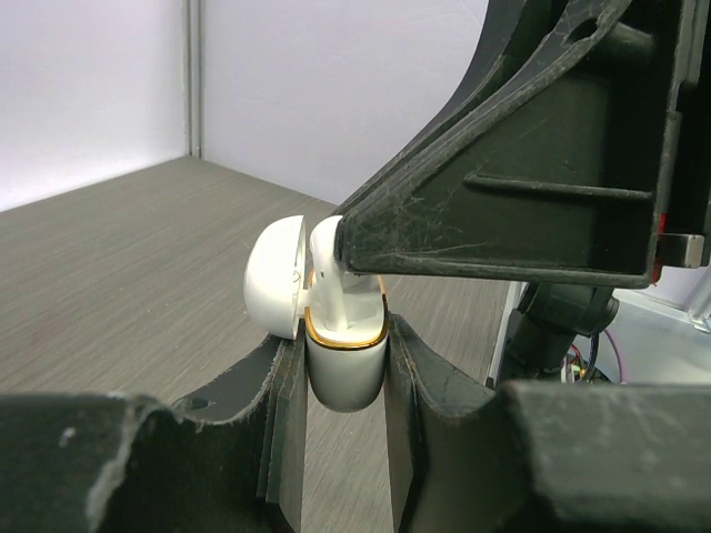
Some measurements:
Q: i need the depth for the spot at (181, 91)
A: I'd estimate 89.3cm.
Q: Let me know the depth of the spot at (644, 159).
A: It's about 11.1cm away.
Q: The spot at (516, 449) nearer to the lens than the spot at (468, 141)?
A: Yes
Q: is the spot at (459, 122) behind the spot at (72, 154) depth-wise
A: No
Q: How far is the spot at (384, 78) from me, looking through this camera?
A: About 74.5cm.
